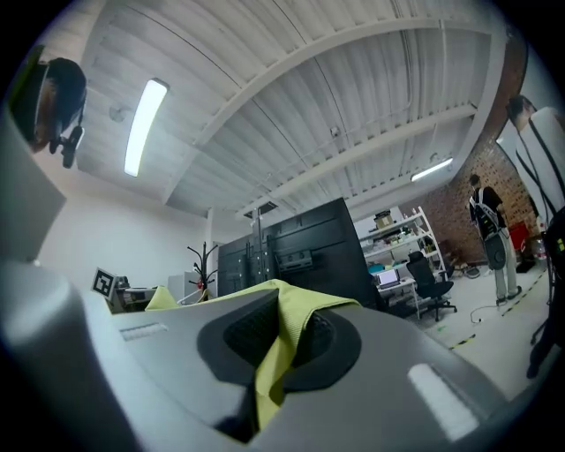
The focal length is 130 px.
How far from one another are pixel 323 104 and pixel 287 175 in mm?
1205

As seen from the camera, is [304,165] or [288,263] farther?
[304,165]

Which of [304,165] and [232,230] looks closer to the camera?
[304,165]

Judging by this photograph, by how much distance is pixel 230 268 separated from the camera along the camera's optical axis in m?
0.92

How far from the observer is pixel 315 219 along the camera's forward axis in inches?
30.59

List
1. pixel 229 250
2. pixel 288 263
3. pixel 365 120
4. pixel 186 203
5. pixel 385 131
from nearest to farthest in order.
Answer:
pixel 288 263 < pixel 229 250 < pixel 365 120 < pixel 385 131 < pixel 186 203

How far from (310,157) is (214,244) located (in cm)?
225.5

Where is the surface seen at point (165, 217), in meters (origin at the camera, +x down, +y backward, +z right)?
(-0.127, -1.924, -2.099)

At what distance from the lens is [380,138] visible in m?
1.49

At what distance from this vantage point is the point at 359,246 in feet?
2.00

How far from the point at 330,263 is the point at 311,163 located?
1809 millimetres

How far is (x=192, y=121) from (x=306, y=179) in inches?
69.63

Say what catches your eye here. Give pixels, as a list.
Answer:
- fabric (274, 354)

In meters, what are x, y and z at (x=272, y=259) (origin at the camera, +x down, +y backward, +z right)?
(0.185, -0.701, -0.059)

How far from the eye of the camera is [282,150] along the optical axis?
1.71m

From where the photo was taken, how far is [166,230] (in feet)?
6.13

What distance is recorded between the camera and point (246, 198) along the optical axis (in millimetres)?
2608

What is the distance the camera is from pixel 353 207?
3256mm
